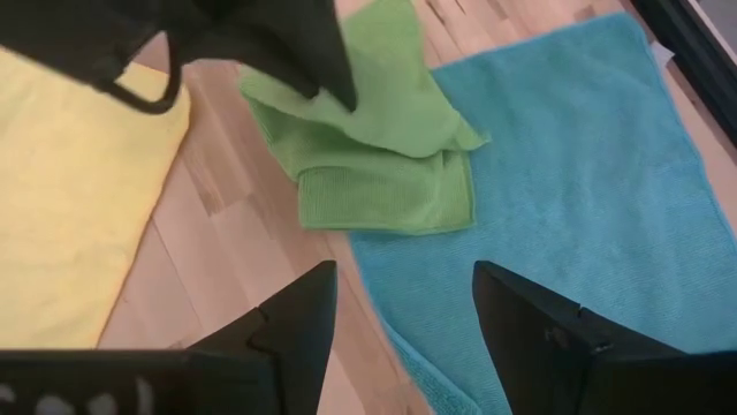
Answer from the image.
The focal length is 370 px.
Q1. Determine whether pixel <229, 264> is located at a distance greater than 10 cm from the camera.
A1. yes

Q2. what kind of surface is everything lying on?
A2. Light wood-plank-look surface

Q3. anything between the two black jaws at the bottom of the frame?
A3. No, those jaws are open and not holding anything.

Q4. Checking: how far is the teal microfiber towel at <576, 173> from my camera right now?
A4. 29.9 cm

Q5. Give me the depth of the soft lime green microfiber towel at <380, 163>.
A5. 28.0 cm

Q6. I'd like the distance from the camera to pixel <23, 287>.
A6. 31.1 cm

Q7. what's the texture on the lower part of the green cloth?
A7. Fine ribbed lines

